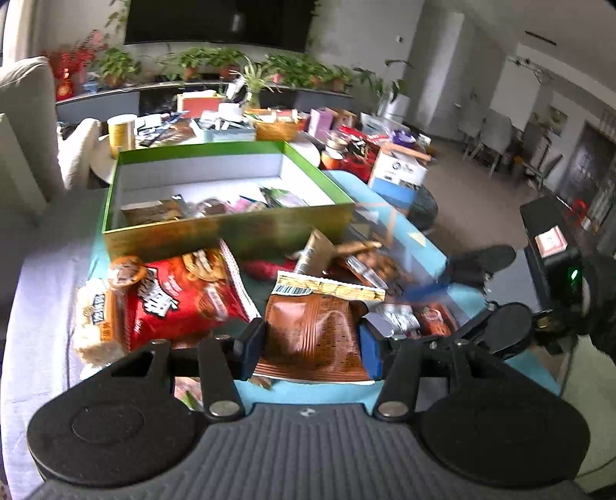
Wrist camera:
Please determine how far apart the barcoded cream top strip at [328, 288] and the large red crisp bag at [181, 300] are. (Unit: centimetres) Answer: I get 12.9 cm.
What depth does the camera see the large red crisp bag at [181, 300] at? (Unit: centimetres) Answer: It's roughly 21.4 cm from the lens.
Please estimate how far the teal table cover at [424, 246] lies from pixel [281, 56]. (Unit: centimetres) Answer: They're about 245.2 cm apart.
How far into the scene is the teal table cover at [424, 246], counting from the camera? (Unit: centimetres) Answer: Close to 43.2 cm.
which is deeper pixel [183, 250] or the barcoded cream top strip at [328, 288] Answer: The more distant is pixel [183, 250].
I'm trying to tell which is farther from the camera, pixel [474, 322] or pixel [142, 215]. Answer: The more distant is pixel [142, 215].
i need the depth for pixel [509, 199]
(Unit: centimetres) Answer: Close to 292.0 cm.
